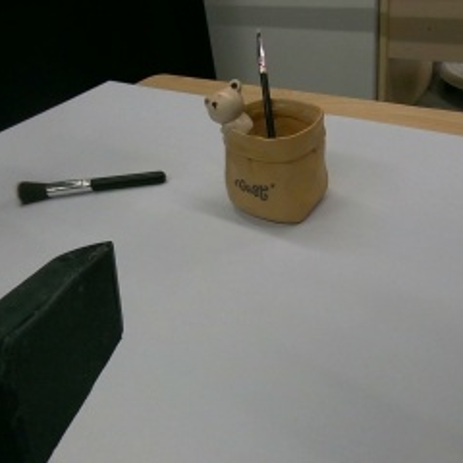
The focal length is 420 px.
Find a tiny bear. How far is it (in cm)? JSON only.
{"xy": [224, 101], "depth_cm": 29.5}
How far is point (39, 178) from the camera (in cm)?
45.1
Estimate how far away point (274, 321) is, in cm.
26.2
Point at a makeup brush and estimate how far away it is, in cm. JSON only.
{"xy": [37, 191], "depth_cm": 40.8}
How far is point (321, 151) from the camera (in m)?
0.316
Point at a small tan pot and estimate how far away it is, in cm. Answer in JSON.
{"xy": [274, 166], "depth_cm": 30.1}
